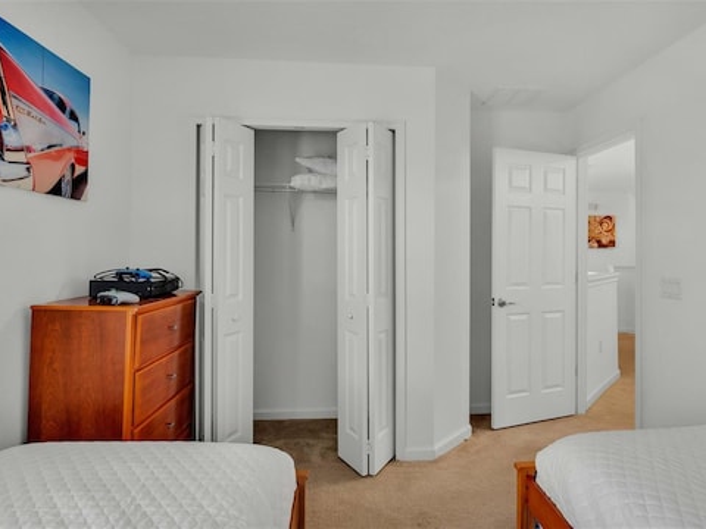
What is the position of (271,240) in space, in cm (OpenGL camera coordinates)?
(-61, 19, -340)

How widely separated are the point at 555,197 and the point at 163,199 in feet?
9.14

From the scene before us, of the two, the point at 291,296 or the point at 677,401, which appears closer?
the point at 677,401

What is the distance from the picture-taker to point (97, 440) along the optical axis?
1.83 metres

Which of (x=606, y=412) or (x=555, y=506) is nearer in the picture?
(x=555, y=506)

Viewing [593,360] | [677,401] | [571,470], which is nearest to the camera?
[571,470]

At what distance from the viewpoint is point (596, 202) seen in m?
7.11

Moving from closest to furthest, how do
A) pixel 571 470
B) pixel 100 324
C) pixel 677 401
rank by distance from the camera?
pixel 571 470 < pixel 100 324 < pixel 677 401

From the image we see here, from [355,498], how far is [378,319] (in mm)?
953

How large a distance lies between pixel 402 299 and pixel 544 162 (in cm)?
166

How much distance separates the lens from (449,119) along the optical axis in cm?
287

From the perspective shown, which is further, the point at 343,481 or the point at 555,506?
the point at 343,481

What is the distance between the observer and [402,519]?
81.5 inches

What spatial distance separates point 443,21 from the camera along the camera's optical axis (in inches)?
86.4

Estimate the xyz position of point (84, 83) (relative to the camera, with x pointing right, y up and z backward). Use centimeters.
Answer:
(-130, 89, -225)

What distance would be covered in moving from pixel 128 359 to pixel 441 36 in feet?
7.20

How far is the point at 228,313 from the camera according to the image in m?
2.56

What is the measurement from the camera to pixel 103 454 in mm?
1469

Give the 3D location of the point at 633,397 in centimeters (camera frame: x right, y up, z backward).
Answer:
(251, -119, -368)

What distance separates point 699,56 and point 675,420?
6.52ft

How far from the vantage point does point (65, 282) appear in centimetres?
214

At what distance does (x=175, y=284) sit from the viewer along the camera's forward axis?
240 cm

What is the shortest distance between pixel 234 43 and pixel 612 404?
12.8ft
